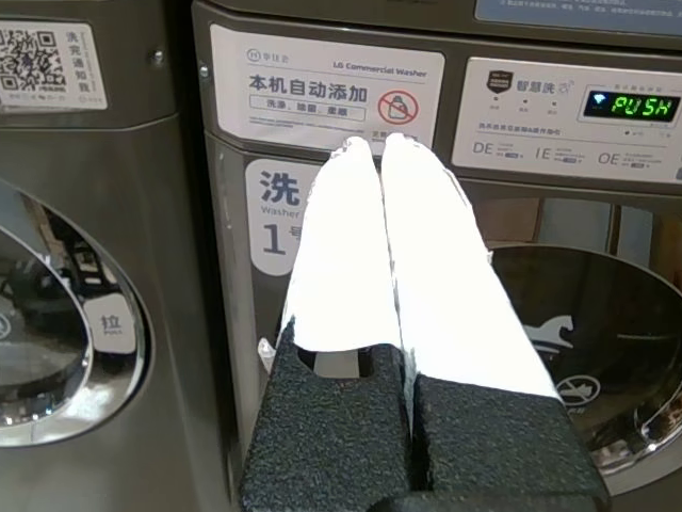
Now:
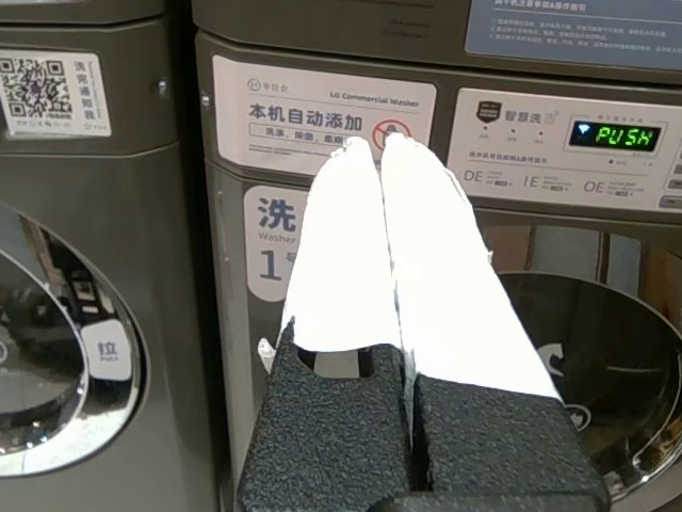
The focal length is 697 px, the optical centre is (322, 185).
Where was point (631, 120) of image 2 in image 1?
[649, 89]
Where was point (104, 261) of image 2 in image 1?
[105, 236]
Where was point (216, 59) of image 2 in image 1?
[214, 28]
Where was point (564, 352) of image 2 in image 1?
[573, 323]
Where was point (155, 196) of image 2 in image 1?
[154, 170]
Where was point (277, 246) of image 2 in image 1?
[280, 221]
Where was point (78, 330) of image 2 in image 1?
[81, 304]
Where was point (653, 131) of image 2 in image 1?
[672, 101]
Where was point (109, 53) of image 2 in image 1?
[101, 23]
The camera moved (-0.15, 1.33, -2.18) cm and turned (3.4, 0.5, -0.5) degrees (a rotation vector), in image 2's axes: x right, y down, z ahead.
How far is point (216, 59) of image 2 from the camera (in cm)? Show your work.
In image 1: (214, 28)
Lens distortion: small
Without the rotation = (214, 28) rotated by (-3.4, -0.5, 0.5) degrees = (210, 70)
Parallax in y = 70 − 59 = 11 px
Pixels from centre = 70 − 185 = -115 px
Depth = (focal length × move down − pixels from centre × move ahead) ÷ parallax = (697 × 1.33 − (-115) × (-2.18)) ÷ 11 = (927.01 − 250.7) ÷ 11 = 676.31 ÷ 11 = 61.5 cm
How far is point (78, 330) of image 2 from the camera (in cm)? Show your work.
In image 1: (81, 304)
Lens distortion: small
Without the rotation = (81, 304) rotated by (-3.4, -0.5, 0.5) degrees = (70, 345)
Parallax in y = 345 − 330 = 15 px
Pixels from centre = 345 − 185 = 160 px
Depth = (focal length × move down − pixels from centre × move ahead) ÷ parallax = (697 × 1.33 − 160 × (-2.18)) ÷ 15 = (927.01 − (-348.8)) ÷ 15 = 1275.81 ÷ 15 = 85.1 cm
